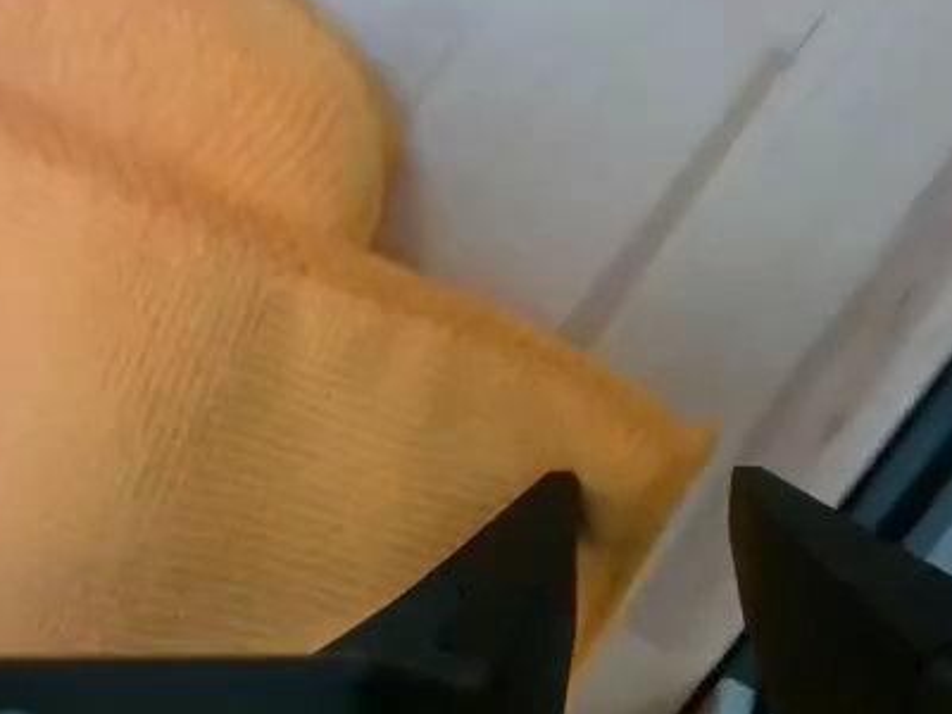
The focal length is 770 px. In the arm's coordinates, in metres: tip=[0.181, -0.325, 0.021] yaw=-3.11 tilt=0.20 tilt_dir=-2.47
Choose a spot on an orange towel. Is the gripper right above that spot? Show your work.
Orange towel: pixel (172, 424)
Spot straight below the gripper: (604, 434)
Error right in the picture ≈ -0.067 m
Error up in the picture ≈ 0.011 m
Picture right, in the arm's axes = (cos(yaw), sin(yaw)) = (cos(-3.11), sin(-3.11)) = (-1.000, -0.032)
Picture up, in the arm's axes = (-sin(yaw), cos(yaw)) = (0.032, -1.000)
Move = error right × picture right + error up × picture up = -0.067 × (-1.000, -0.032) + 0.011 × (0.032, -1.000) = (0.067, -0.009) m
Target = tip + move = (0.181, -0.325) + (0.067, -0.009) = (0.248, -0.334) m
Distance to move = √(0.067² + (-0.009)²) = 0.068 m
Lined up (within 0.02 m)? 0.068 ≥ 0.02, so no
